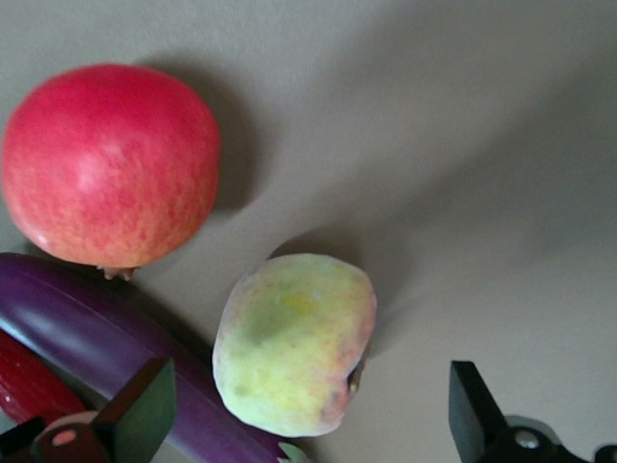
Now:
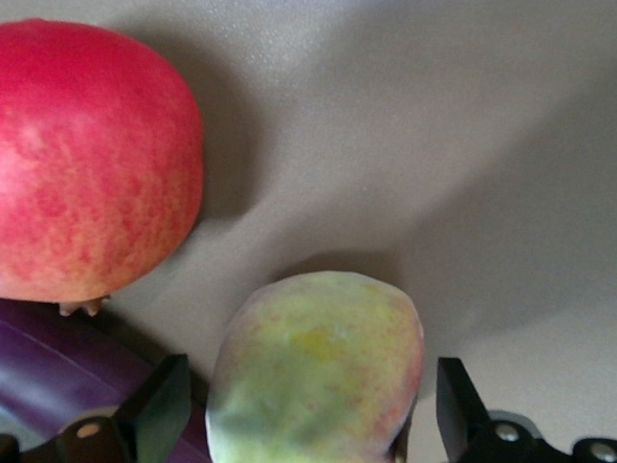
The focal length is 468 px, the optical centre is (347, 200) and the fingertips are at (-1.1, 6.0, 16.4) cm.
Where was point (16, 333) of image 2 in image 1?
[59, 293]
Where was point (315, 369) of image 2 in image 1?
[297, 320]
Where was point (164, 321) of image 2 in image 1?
[172, 289]
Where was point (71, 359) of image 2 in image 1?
[102, 316]
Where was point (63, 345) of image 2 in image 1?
[95, 305]
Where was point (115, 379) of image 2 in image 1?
[135, 331]
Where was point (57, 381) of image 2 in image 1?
[90, 332]
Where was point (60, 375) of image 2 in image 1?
[93, 327]
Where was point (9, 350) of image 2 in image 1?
[53, 306]
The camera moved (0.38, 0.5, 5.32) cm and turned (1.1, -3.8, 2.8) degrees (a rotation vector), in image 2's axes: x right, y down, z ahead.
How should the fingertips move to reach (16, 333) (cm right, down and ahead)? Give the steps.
Match in image 1: (59, 293)
Lens distortion: small
With the camera's turn undone = (59, 293) rotated by (-1.1, 3.8, -2.8) degrees = (104, 312)
Parallax in x = 104 - 16 = 88 px
Pixels from centre = 104 - 347 = -243 px
Depth = (focal length · move right - pixels from centre · move ahead) / parallax = (468 · 0.38 - (-243) · 5.32) / 88 = (177.84 - (-1292.76)) / 88 = 1470.6 / 88 = 16.7 cm
Right of the camera ≈ -12.0 cm
Down from the camera ≈ 4.8 cm
From the fingertips = (right, down, depth) - fingertips = (-12.0, 4.8, 16.7) - (-1.1, 6.0, 16.4) = (-10.9, -1.2, 0.3) cm
Between the fingers? no
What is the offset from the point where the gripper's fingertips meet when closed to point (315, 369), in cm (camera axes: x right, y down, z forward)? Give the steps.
Match in image 1: (297, 320)
Lens distortion: small
With the camera's turn undone = (297, 320) rotated by (-1.1, 3.8, -2.8) degrees = (334, 331)
Parallax in y = 331 - 369 = -38 px
Pixels from centre = 331 - 200 = 131 px
Depth = (focal length · move down - pixels from centre · move ahead) / parallax = (468 · 0.5 - 131 · 5.32) / (-38) = (234 - 696.92) / (-38) = -462.92 / (-38) = 12.2 cm
Right of the camera = (x - centre x) · depth / focal length = (315 - 347) · 12.2 / 468 = -0.8 cm
Down from the camera = (y - centre y) · depth / focal length = (369 - 200) · 12.2 / 468 = 4.4 cm
From the fingertips = (right, down, depth) - fingertips = (-0.8, 4.4, 12.2) - (-1.1, 6.0, 16.4) = (0.3, -1.6, -4.2) cm
Between the fingers? no
